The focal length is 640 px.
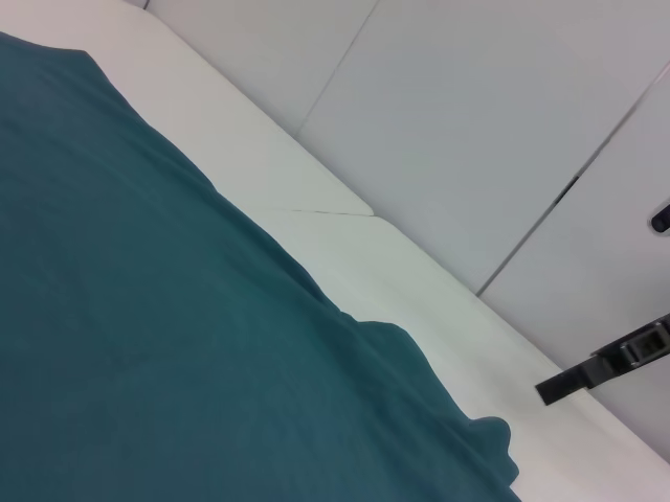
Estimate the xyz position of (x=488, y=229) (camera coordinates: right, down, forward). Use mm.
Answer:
(220, -36, 874)

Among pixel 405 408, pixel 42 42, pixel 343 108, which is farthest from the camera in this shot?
pixel 343 108

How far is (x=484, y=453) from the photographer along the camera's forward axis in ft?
1.60

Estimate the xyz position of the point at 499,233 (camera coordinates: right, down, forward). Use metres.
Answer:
(0.233, -0.030, 0.866)

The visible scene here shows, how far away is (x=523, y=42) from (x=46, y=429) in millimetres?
748

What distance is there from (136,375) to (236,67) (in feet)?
2.66

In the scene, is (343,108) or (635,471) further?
(343,108)

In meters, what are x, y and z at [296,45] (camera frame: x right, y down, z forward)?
(-0.048, -0.330, 1.003)

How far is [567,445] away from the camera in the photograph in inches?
24.76

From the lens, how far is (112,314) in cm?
38.3

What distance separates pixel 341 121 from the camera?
975 millimetres

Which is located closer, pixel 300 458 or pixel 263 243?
pixel 300 458

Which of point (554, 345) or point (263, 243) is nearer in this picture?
point (263, 243)

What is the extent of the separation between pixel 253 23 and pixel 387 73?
0.854 feet

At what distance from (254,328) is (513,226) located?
50.4 cm

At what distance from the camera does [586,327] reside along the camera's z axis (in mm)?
820

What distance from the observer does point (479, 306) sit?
2.770 feet

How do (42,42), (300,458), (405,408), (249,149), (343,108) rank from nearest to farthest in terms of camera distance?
(300,458) → (405,408) → (42,42) → (249,149) → (343,108)

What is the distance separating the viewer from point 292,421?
398 millimetres

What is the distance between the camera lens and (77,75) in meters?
0.66

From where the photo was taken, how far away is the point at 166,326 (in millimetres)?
404

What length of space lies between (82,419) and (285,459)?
117mm

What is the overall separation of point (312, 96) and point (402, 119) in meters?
0.16
